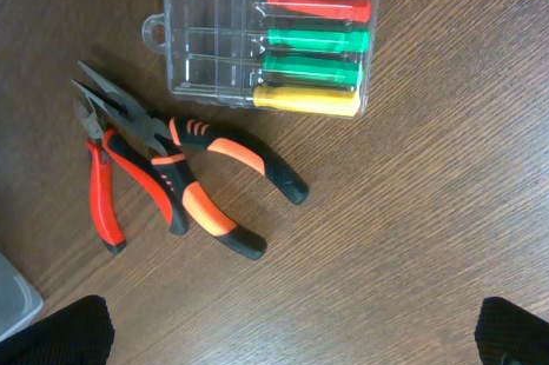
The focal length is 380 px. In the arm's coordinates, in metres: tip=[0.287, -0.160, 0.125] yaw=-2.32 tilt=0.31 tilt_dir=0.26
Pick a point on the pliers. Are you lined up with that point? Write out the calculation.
Pliers: at (184, 131)
Spot straight below the gripper: (355, 177)
Error right in the picture: about -0.100 m
Error up in the picture: about 0.025 m
Picture right, in the arm's axes = (cos(yaw), sin(yaw)) = (cos(-2.32), sin(-2.32)) = (-0.681, -0.732)
Picture up, in the arm's axes = (-sin(yaw), cos(yaw)) = (0.732, -0.681)
Move = error right * picture right + error up * picture up = -0.100 * (-0.681, -0.732) + 0.025 * (0.732, -0.681) = (0.086, 0.056) m
Target = tip + move = (0.287, -0.160) + (0.086, 0.056) = (0.373, -0.104) m
Distance to move = sqrt(0.086^2 + 0.056^2) = 0.103 m
Lined up (within 0.02 m)? 0.103 >= 0.02, so no
